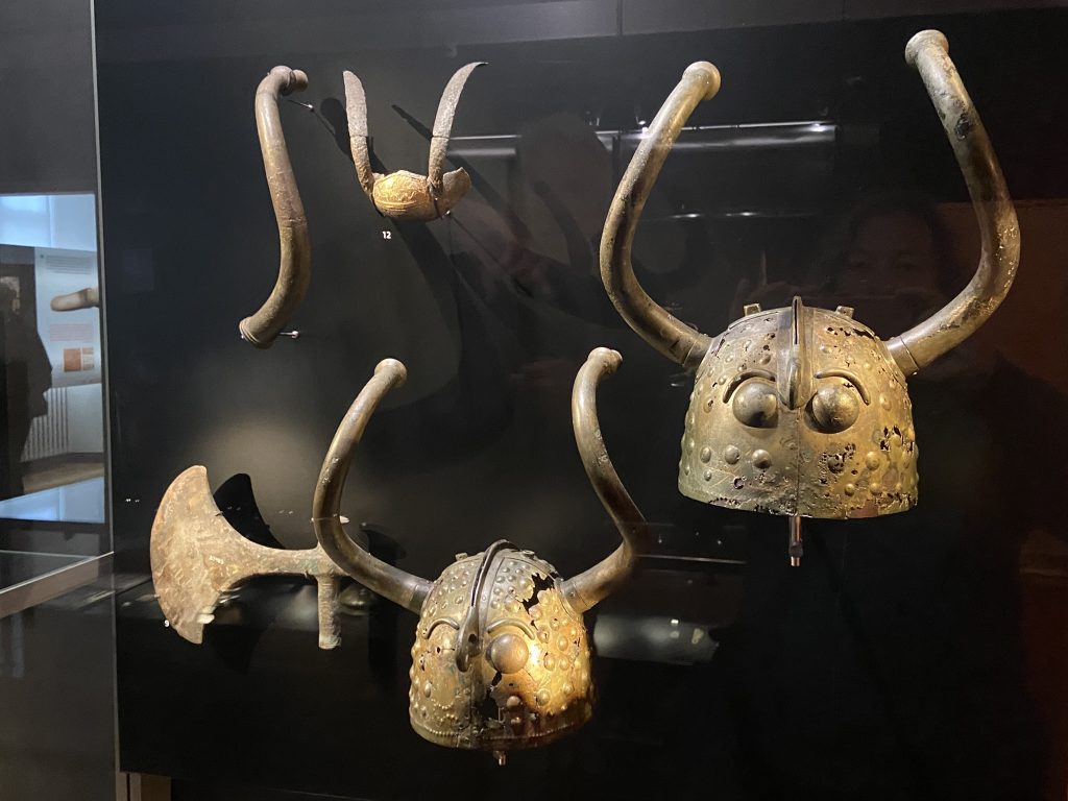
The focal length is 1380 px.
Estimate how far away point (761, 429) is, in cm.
109.8
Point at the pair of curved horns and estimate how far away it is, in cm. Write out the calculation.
Pixel: (901, 345)
Edges: (604, 233), (1011, 204)
Size in pixels = √((1011 - 604)² + (233 - 204)²) = 408 px
Actual size ≈ 34.4 cm
Distance from the camera = focal length × actual size / size in pixels = 1380 × 34.4 / 408 = 116.4 cm
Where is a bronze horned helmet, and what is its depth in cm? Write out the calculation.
Pixel: (805, 360)
Edges: (742, 505), (942, 35)
Size in pixels = √((942 - 742)² + (505 - 35)²) = 511 px
Actual size ≈ 41.5 cm
Distance from the camera = focal length × actual size / size in pixels = 1380 × 41.5 / 511 = 112.1 cm
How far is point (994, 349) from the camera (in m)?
1.263
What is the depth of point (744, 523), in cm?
132.3
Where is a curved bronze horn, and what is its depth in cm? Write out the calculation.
Pixel: (982, 201)
Edges: (938, 31), (964, 339)
Size in pixels = √((964 - 938)² + (339 - 31)²) = 309 px
Actual size ≈ 25.8 cm
Distance from the camera = focal length × actual size / size in pixels = 1380 × 25.8 / 309 = 115.2 cm
